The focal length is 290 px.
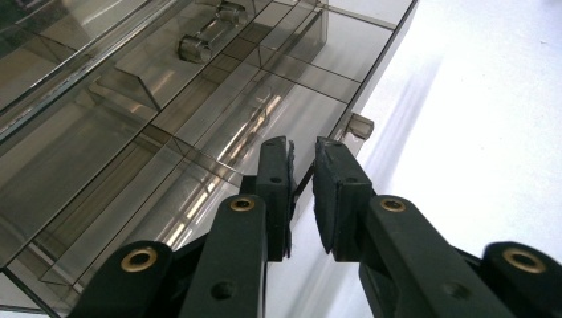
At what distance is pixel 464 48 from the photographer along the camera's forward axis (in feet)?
0.718

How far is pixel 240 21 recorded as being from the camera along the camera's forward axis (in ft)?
0.399

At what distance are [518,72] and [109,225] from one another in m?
0.289

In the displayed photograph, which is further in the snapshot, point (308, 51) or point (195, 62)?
point (308, 51)

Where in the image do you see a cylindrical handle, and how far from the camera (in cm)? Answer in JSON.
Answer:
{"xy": [206, 39], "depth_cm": 11.4}

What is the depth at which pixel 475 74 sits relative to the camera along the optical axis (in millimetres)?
203

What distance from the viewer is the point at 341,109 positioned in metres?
0.195

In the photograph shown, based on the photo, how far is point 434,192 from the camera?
0.535ft

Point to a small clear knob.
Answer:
[362,123]

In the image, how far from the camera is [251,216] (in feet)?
0.228

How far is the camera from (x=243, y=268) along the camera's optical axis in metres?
0.055

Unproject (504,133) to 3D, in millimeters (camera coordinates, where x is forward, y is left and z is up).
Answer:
(176, -139, 16)

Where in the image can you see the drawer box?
(166, 106)

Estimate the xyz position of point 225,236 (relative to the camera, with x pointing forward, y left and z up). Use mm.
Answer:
(63, 12, -17)

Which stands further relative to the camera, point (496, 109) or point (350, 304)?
point (496, 109)

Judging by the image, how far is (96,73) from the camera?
88 millimetres

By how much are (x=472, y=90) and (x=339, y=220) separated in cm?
17.4

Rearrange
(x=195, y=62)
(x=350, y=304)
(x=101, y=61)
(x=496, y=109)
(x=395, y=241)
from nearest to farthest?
(x=395, y=241)
(x=101, y=61)
(x=195, y=62)
(x=350, y=304)
(x=496, y=109)

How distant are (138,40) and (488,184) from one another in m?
0.185

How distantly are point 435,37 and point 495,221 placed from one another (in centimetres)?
15.3
